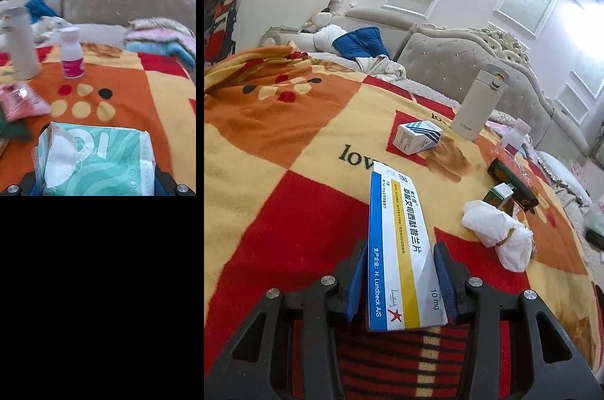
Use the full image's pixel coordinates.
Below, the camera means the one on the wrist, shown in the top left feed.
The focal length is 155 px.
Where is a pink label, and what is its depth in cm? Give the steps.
Location: (73, 69)
Edge pixels: (62, 70), (84, 67)
Span in pixels = √((84 − 62)² + (70 − 67)²) = 22 px
Real span ≈ 4.6 cm
Depth = focal length × real span ÷ span in pixels = 155 × 4.6 ÷ 22 = 32.4 cm
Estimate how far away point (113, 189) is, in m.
0.082
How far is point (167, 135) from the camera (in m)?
0.203
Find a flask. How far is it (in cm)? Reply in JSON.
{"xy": [22, 43], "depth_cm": 27.6}
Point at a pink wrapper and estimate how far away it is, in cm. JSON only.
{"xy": [21, 100], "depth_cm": 21.1}
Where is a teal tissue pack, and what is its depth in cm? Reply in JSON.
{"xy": [96, 166], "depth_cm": 8.8}
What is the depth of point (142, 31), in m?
0.839
